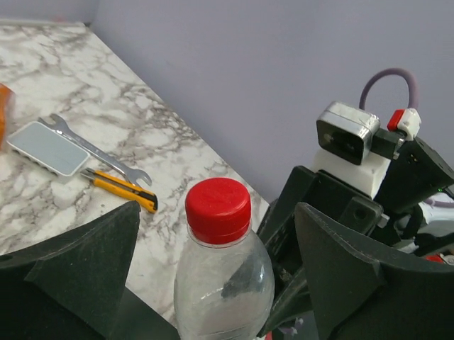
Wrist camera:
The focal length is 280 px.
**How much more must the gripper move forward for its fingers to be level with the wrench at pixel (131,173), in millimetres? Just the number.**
266

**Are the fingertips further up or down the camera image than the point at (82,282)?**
up

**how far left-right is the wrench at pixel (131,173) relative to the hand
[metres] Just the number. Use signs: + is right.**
-0.184

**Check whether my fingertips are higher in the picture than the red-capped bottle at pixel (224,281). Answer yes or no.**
yes

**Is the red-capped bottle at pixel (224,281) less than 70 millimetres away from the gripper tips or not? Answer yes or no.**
yes

